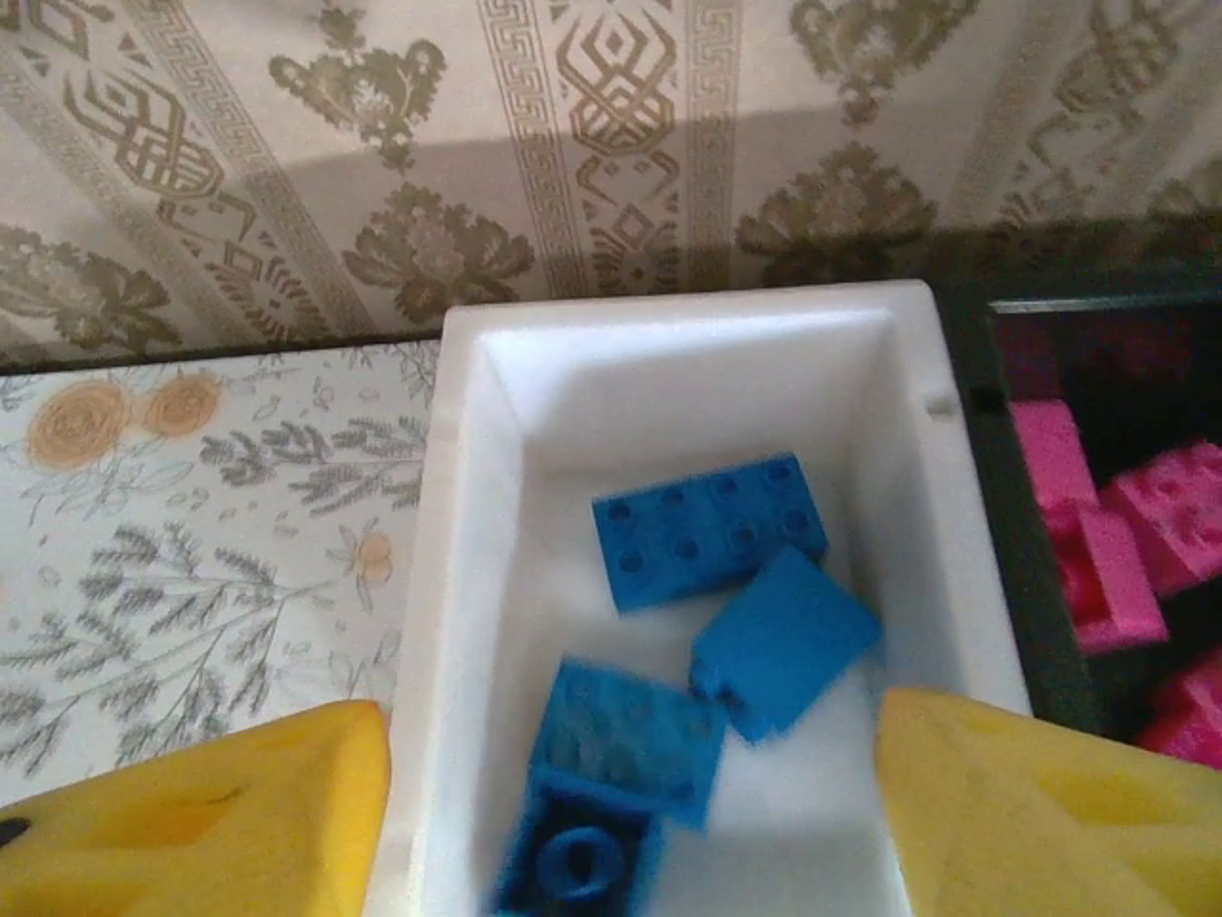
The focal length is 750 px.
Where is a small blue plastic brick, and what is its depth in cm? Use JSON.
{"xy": [694, 535], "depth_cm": 21.0}
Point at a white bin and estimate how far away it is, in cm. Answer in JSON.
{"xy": [566, 402], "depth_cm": 20.8}
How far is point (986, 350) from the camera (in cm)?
16.9
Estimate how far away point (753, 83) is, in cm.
21.0
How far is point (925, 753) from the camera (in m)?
0.080
